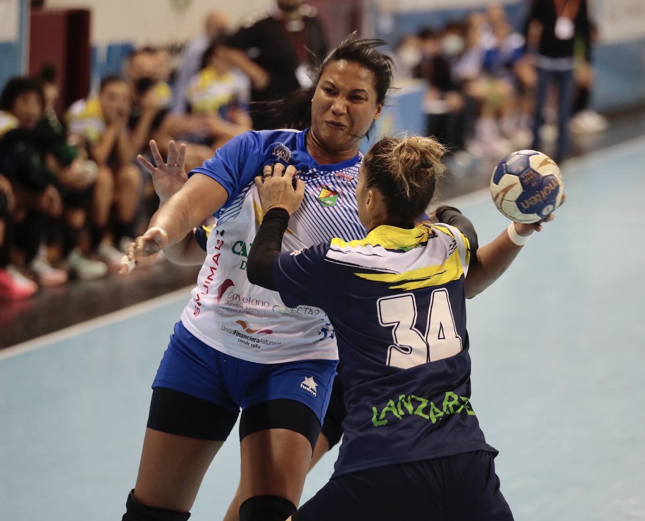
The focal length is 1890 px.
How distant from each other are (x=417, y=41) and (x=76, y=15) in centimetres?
756

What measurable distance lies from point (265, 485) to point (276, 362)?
0.51m

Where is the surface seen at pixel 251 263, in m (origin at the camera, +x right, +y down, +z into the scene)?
(-0.19, 0.01, 5.00)

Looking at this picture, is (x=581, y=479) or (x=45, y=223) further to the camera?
(x=45, y=223)

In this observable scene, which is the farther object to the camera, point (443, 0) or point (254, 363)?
point (443, 0)

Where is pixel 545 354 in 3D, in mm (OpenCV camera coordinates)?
(1258, 529, 10625)

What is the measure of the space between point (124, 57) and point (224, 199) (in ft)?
38.6

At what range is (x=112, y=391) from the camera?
9.30 m

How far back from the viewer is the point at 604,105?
31.6 m

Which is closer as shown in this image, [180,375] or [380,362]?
[380,362]

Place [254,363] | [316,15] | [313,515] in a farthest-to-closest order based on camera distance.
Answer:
[316,15] → [254,363] → [313,515]

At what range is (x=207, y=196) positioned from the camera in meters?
5.45

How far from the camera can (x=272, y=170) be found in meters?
5.63

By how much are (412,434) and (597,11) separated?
2720 centimetres

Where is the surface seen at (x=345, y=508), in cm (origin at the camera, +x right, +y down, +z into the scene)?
(5, 57, 435)

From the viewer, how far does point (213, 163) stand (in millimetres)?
5570

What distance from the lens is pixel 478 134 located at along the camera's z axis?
24.5 meters

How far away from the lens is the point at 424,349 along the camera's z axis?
4.52 meters

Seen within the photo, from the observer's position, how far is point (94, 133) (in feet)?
45.7

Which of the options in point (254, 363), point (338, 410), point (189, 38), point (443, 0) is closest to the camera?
point (254, 363)

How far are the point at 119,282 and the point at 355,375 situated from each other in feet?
28.7

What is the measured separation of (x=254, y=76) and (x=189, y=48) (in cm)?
200

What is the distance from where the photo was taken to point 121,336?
10.9 m
